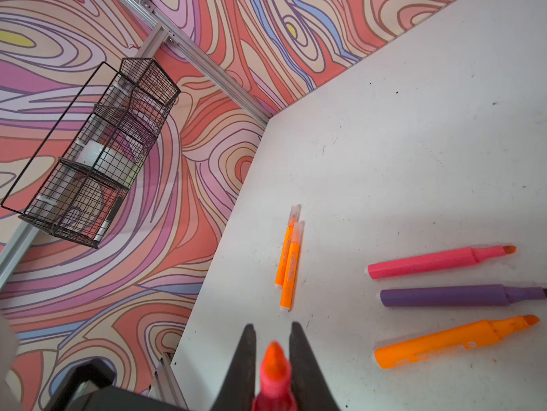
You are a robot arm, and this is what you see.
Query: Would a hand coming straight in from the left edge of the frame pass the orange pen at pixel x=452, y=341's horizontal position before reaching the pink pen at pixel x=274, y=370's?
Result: no
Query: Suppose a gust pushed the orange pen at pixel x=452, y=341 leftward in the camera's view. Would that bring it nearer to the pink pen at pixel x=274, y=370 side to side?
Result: yes
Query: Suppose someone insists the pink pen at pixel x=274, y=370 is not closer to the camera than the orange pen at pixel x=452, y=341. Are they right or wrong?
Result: wrong
